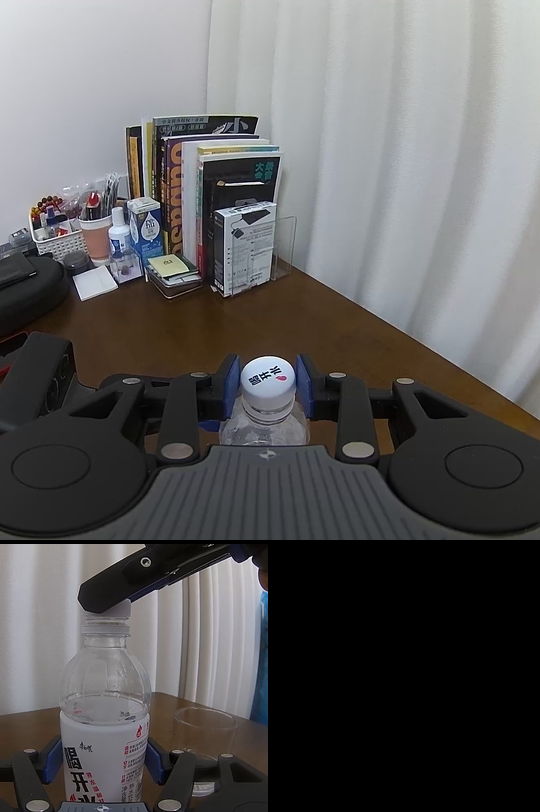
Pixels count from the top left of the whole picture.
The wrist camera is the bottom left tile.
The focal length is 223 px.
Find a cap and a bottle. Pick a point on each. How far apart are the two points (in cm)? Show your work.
Cap: at (121, 608), depth ≈ 12.1 cm
Bottle: at (105, 725), depth ≈ 12.1 cm
Offset across the image ≈ 6.7 cm
Depth offset = 12.1 - 12.1 = 0.0 cm
Total distance = sqrt(offset across the image^2 + depth offset^2) = sqrt(6.7^2 + 0.0^2) = 6.7 cm
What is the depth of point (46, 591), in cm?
49.0
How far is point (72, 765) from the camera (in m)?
0.132
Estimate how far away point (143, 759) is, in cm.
13.8
